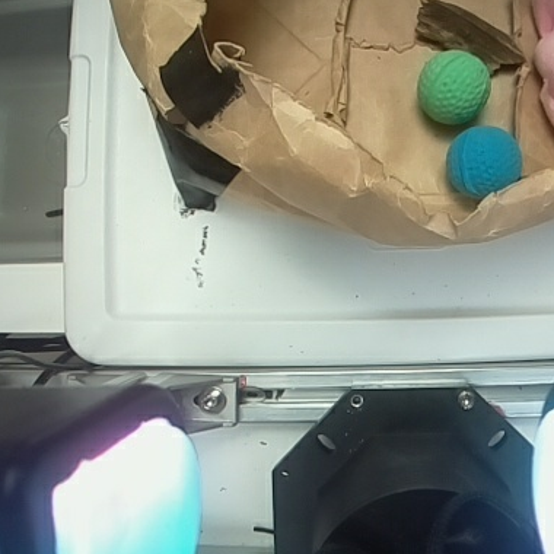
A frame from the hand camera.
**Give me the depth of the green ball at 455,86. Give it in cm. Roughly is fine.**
25 centimetres

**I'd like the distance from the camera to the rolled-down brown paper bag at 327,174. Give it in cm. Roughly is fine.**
17 centimetres

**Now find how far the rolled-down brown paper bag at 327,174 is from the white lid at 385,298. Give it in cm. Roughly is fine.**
13 centimetres

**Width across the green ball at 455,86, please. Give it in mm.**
39 millimetres

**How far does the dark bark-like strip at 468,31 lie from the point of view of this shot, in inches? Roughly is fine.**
11 inches

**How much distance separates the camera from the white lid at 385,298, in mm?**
283 millimetres

